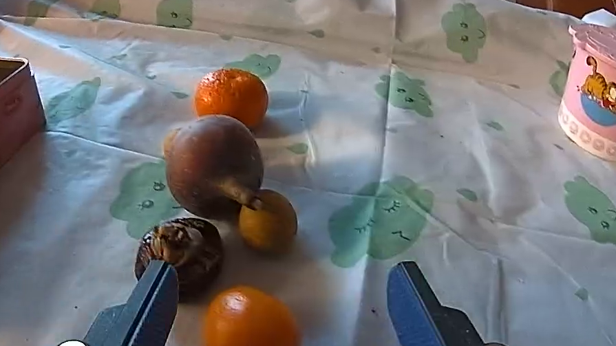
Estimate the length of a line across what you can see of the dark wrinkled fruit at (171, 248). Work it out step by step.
True size ≈ 3.5 cm
Edge pixels: (145, 235), (219, 273)
Apparent size = sqrt((219 - 145)^2 + (273 - 235)^2) = 83 px
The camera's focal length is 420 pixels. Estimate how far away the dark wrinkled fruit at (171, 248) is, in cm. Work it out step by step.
Depth = focal length * true size / apparent size = 420 * 3.5 / 83 = 17.7 cm
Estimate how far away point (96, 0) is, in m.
0.425
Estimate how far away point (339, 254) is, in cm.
18.9
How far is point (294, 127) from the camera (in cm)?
26.8
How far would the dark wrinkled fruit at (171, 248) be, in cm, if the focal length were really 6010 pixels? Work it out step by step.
Depth = focal length * true size / apparent size = 6010 * 3.5 / 83 = 253.4 cm
